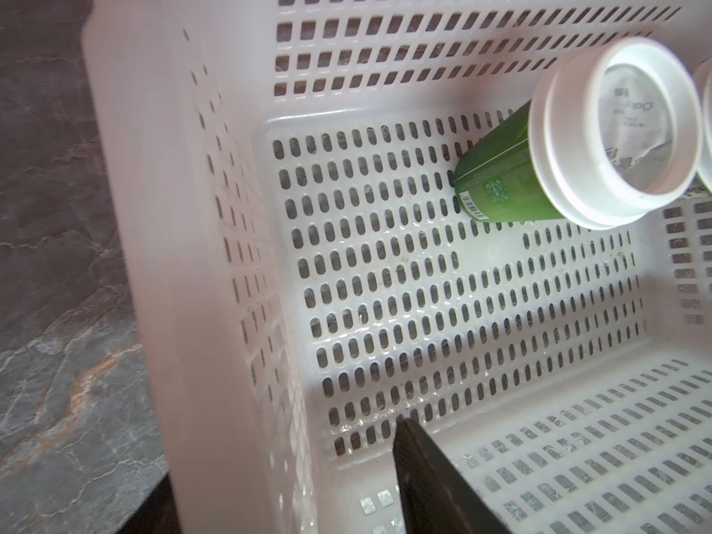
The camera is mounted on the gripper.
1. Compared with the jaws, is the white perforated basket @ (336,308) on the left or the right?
Right.
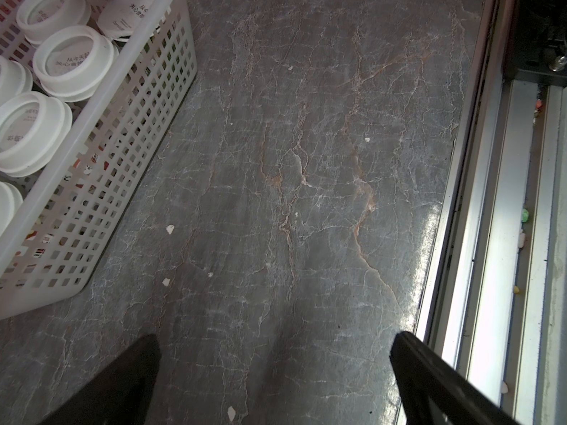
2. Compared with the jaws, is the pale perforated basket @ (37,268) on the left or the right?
Left.
